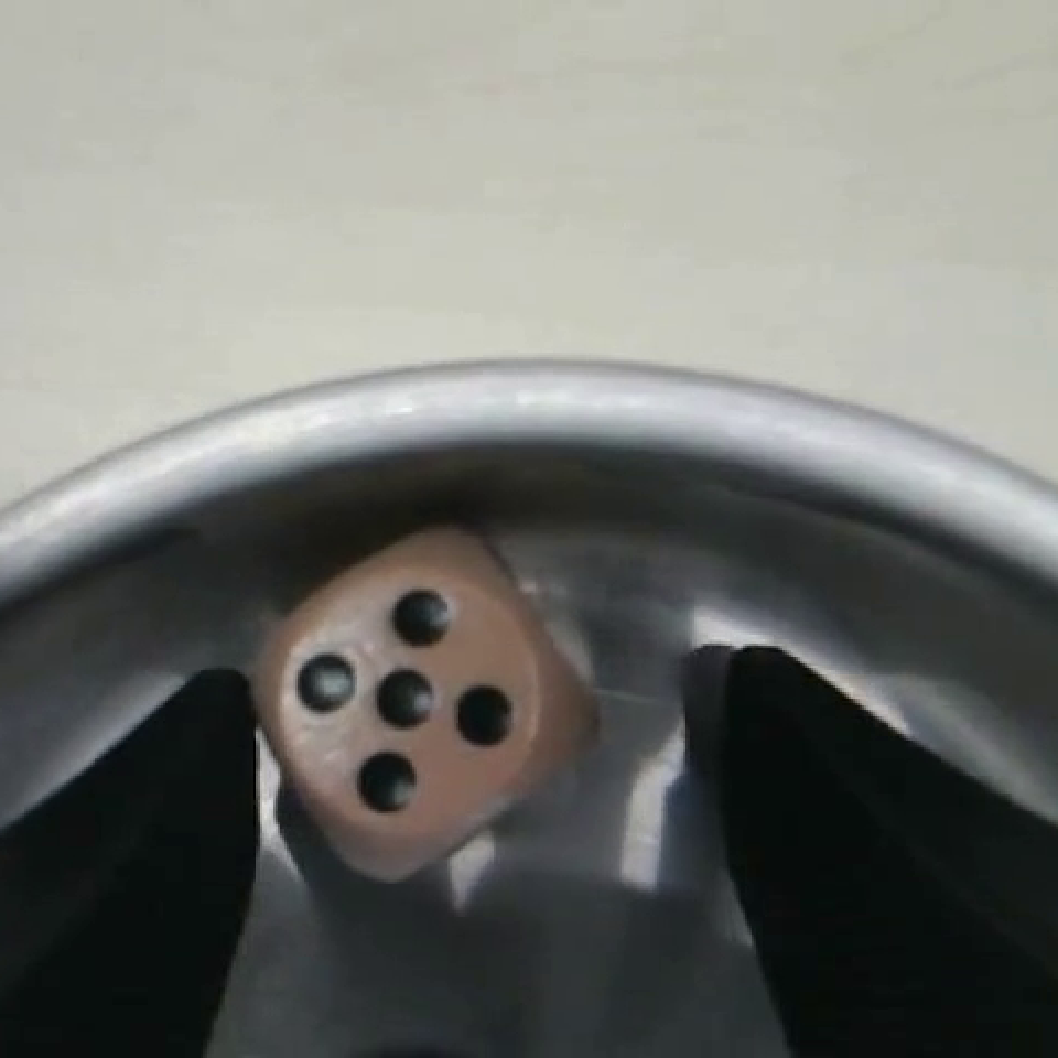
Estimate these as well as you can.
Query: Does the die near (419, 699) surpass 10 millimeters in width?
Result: Yes.
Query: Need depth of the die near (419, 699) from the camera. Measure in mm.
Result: It's about 108 millimeters away.
